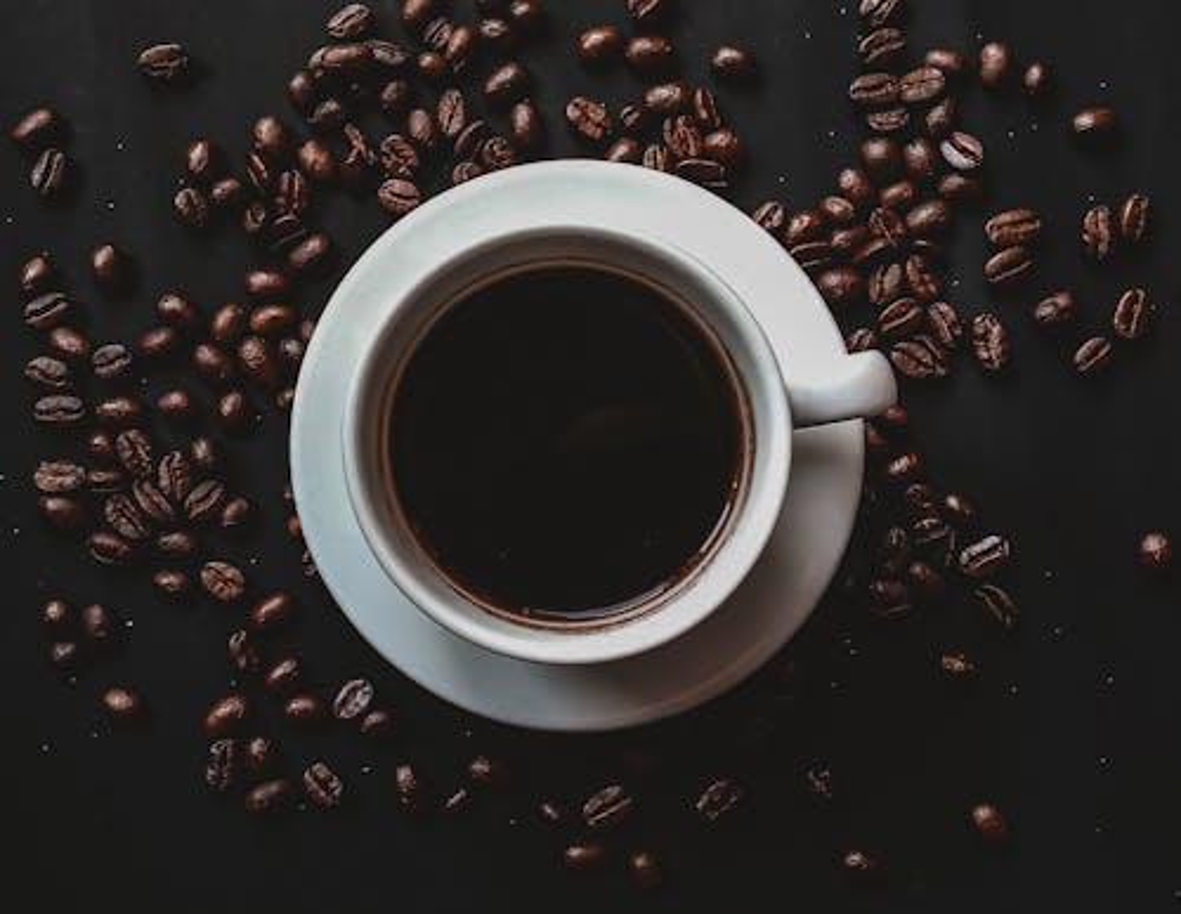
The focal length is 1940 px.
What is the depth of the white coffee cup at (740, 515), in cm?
43.8
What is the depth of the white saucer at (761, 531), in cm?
46.3
